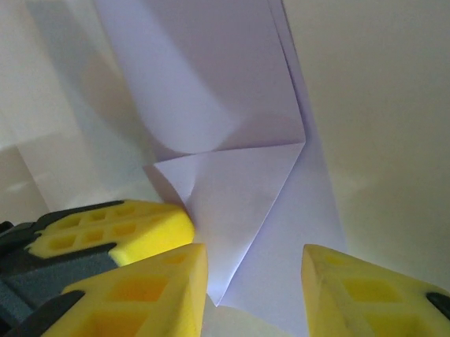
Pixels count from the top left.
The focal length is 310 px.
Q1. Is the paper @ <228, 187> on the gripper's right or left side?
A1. That's left.

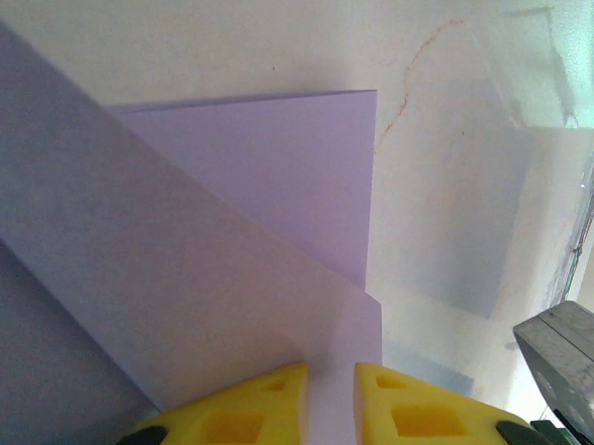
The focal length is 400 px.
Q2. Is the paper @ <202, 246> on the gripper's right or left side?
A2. That's left.

